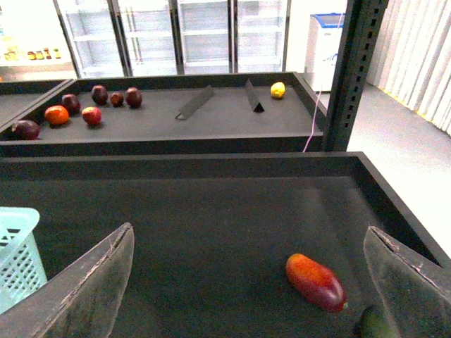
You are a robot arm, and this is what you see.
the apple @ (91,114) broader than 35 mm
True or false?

True.

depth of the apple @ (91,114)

Around 1126 mm.

